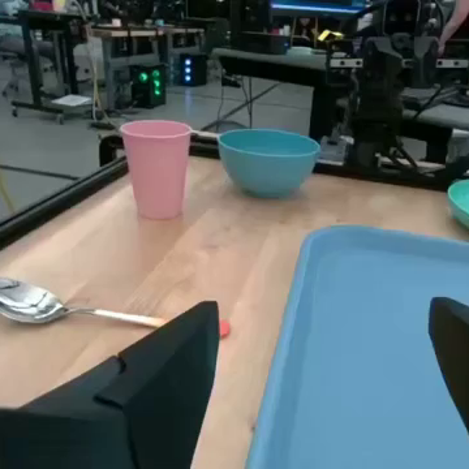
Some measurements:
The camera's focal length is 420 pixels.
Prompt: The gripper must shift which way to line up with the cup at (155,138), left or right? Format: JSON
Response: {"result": "left"}

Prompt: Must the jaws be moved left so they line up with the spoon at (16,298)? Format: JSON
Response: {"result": true}

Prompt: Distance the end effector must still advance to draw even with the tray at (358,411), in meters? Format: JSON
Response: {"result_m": 0.139}

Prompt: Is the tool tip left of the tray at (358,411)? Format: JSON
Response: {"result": true}

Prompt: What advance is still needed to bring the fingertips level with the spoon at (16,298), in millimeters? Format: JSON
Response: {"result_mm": 203}

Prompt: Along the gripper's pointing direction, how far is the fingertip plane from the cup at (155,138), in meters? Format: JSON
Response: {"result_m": 0.391}

